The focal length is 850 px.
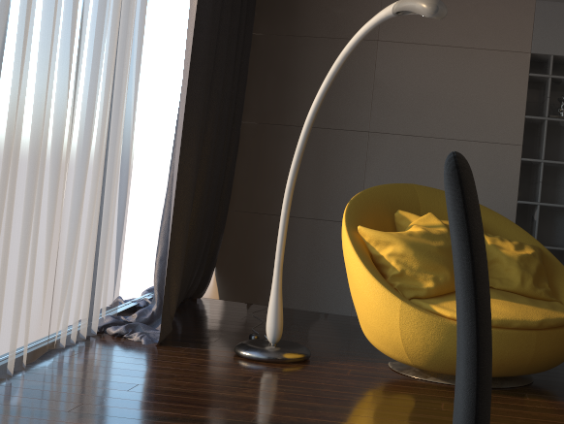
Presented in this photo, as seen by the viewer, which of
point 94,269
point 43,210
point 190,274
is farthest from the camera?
point 190,274

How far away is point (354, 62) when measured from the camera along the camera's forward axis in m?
6.44

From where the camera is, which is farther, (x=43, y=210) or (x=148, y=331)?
(x=148, y=331)

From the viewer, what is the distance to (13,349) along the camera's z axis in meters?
3.76

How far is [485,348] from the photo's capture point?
3.83ft

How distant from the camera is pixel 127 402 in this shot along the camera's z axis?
352cm

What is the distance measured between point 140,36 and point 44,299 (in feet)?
5.69

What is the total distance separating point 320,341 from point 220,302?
1.59 metres

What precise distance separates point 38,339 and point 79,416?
0.89 m

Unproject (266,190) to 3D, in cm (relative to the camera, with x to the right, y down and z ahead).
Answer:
(-11, -17, 668)

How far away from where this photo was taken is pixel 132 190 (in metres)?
5.63

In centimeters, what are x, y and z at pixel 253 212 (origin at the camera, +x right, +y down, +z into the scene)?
(-22, 1, 697)

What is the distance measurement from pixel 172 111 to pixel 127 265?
134cm

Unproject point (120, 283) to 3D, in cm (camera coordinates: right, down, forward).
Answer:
(-100, 45, 560)

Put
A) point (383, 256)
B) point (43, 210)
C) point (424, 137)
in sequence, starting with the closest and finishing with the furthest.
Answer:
point (43, 210)
point (383, 256)
point (424, 137)

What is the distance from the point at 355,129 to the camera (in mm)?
6438

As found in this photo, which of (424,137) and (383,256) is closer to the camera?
(383,256)

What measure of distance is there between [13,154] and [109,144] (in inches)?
48.6

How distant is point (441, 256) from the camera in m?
4.35

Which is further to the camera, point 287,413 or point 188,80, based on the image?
point 188,80

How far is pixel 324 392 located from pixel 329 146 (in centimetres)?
293

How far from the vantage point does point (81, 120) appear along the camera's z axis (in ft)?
14.2

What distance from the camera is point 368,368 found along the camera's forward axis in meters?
4.52
